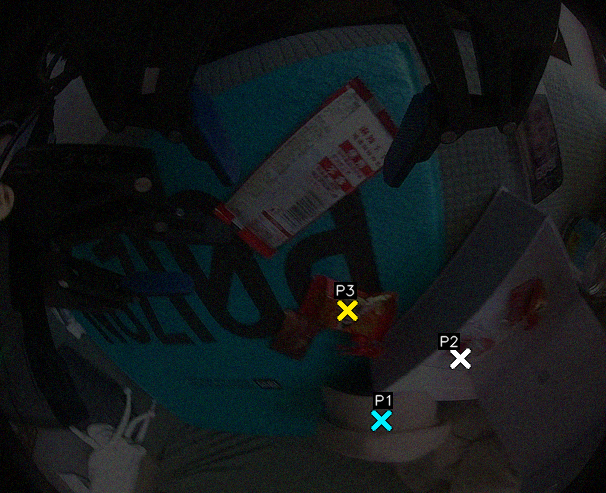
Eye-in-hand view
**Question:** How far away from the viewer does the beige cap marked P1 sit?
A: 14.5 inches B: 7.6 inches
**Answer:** B

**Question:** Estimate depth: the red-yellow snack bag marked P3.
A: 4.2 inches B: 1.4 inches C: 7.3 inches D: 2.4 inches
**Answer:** C

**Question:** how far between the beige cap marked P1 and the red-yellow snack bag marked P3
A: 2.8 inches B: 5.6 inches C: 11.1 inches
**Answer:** B

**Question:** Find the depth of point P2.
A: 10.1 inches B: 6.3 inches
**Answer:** A

